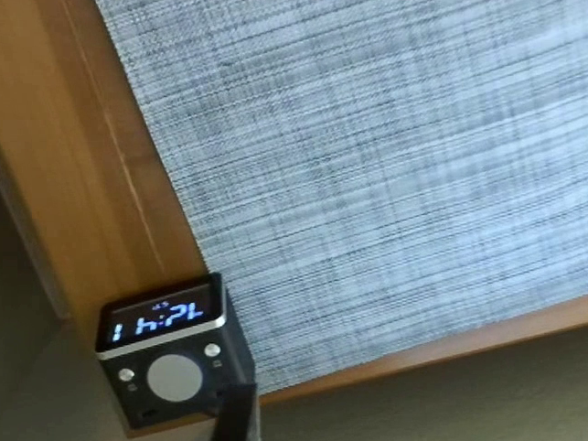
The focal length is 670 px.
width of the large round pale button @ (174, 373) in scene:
4.0 centimetres
